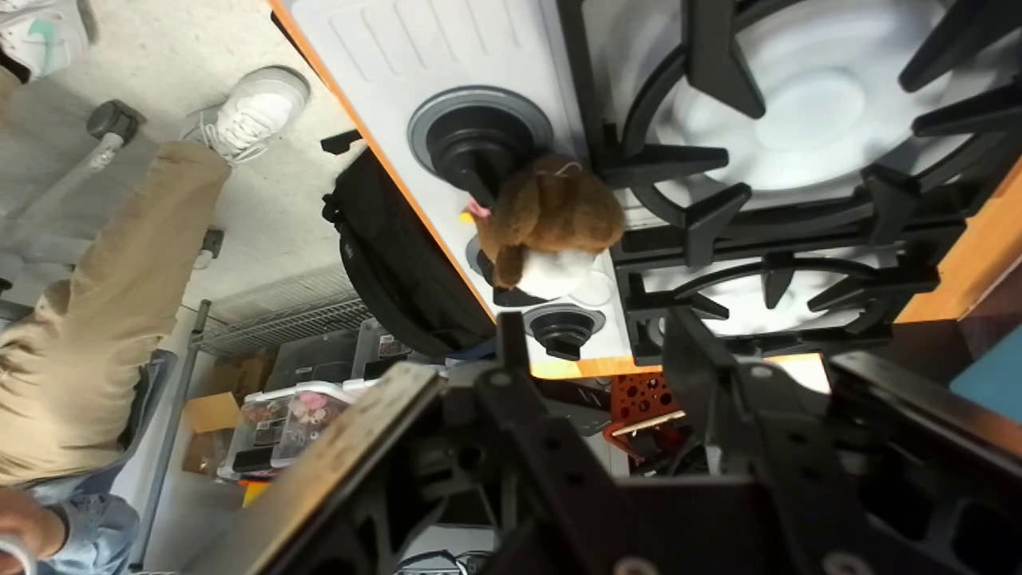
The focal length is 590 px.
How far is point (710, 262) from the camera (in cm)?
26.7
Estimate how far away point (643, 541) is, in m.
0.075
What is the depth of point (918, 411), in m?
0.107
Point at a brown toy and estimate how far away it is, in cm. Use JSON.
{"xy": [559, 212], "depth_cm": 19.5}
